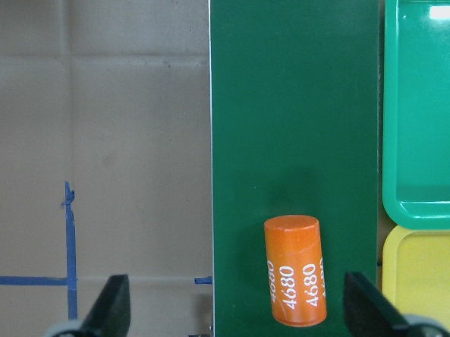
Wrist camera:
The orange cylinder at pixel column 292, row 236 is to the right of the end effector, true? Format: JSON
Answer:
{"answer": true}
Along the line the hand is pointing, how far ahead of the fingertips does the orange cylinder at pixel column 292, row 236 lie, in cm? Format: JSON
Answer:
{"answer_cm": 11.5}
